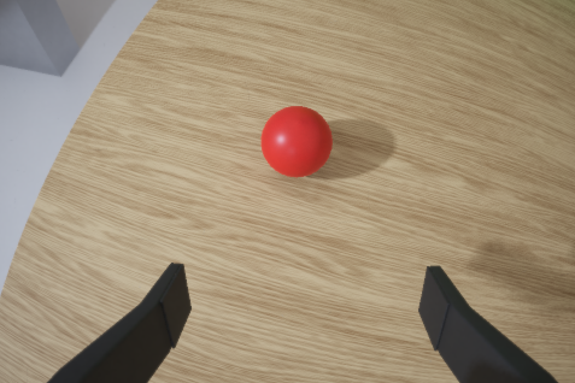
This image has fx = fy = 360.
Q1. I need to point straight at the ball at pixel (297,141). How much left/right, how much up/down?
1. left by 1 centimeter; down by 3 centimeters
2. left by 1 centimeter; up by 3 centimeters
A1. 2

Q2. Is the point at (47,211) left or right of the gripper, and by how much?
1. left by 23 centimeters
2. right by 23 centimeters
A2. 1

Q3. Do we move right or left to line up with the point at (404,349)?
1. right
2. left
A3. 1

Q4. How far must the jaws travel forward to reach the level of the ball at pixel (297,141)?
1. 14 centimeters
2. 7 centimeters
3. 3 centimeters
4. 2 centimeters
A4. 1

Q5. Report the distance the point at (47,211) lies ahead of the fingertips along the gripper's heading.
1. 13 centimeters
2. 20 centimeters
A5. 1

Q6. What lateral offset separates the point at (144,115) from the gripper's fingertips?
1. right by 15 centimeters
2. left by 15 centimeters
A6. 2

